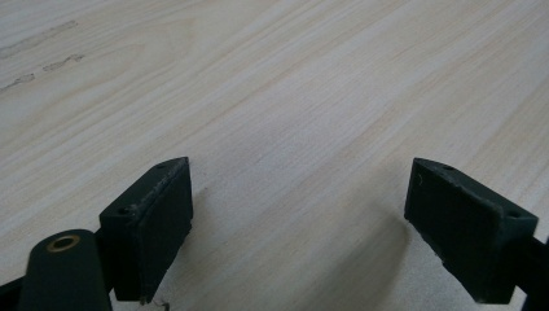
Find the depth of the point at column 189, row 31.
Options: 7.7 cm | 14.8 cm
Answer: 14.8 cm
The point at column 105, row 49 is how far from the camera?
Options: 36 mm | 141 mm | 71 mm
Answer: 141 mm
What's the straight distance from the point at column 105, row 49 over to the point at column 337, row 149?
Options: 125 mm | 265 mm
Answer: 125 mm
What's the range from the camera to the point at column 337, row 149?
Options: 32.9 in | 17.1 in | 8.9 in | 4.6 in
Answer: 4.6 in
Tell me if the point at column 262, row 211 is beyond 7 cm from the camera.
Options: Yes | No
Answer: Yes
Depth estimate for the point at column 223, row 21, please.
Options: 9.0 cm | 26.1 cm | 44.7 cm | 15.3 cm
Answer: 15.3 cm
